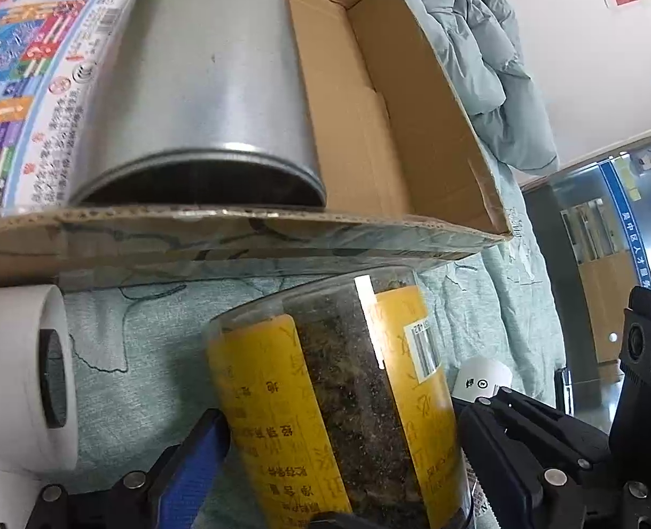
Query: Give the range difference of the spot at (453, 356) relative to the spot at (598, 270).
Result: -157.4 cm
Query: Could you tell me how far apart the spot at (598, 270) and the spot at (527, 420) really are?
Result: 256.7 cm
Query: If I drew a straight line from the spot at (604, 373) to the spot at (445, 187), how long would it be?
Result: 260.6 cm
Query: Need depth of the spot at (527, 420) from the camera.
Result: 12.4 cm
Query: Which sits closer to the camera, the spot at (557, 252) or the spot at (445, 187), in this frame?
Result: The spot at (445, 187)
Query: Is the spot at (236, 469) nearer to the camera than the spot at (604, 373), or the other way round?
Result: The spot at (236, 469)
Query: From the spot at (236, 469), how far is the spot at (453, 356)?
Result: 19.8 cm
